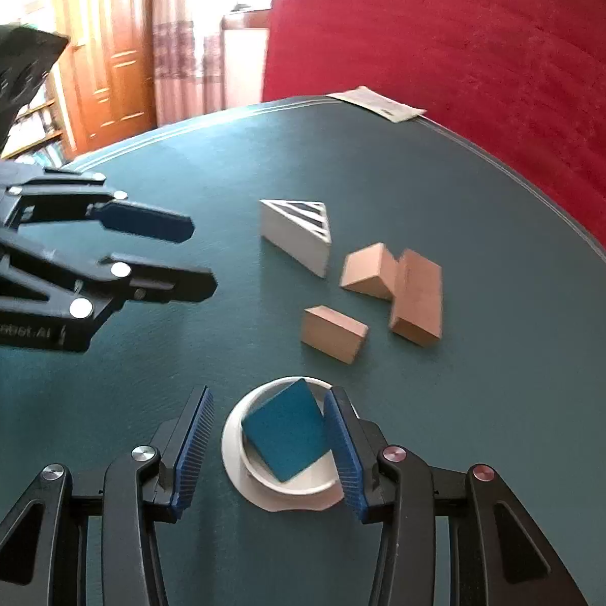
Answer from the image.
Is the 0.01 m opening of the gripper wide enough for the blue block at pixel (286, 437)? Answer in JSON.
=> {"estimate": false}
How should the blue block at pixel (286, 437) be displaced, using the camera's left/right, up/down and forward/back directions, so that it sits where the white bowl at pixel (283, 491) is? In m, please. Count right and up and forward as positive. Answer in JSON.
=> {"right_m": 0.00, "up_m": -0.02, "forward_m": -0.01}
